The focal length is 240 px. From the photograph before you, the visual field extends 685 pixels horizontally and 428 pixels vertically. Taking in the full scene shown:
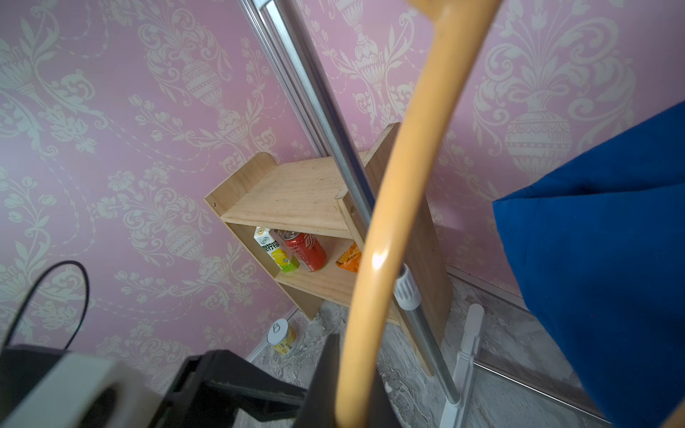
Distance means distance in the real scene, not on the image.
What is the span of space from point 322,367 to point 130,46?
729mm

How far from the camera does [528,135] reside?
351 mm

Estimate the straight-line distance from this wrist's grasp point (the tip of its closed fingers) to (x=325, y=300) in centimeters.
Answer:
75.4

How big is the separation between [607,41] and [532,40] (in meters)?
0.07

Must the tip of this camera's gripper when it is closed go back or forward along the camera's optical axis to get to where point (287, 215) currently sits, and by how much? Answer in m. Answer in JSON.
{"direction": "forward", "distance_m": 0.319}

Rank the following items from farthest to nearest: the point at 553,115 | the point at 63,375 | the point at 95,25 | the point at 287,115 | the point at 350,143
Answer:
the point at 287,115 > the point at 95,25 > the point at 553,115 > the point at 350,143 > the point at 63,375

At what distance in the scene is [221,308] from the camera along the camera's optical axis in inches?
29.57

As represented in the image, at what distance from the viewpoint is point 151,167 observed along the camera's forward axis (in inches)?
22.74

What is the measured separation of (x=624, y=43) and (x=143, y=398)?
1.530 ft

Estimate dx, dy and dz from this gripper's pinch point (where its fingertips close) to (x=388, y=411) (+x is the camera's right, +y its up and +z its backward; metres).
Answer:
(0.011, 0.004, 0.035)

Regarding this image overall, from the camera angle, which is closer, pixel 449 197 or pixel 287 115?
pixel 449 197

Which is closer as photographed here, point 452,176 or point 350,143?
point 350,143

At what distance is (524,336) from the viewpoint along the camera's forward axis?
51.2 cm

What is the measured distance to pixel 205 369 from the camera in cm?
15.8

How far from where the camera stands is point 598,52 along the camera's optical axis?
0.25 metres

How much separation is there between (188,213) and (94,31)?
38.6cm

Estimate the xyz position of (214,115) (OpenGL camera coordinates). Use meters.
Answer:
(-0.337, 0.233, -0.631)

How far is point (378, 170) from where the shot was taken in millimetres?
331

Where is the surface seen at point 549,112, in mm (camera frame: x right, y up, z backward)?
(271, 119, -315)

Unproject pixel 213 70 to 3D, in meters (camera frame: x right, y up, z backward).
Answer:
(-0.329, 0.330, -0.608)

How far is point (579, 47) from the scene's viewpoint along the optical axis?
0.26 meters

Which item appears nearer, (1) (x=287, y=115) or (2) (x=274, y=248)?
(2) (x=274, y=248)

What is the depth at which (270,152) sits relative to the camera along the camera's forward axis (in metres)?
0.74

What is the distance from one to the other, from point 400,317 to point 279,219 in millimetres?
258

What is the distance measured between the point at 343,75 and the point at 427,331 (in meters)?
0.51

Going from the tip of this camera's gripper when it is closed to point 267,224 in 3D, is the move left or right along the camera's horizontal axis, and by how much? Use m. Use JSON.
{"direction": "left", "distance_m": 0.136}

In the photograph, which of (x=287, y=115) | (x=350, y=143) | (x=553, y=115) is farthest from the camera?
(x=287, y=115)
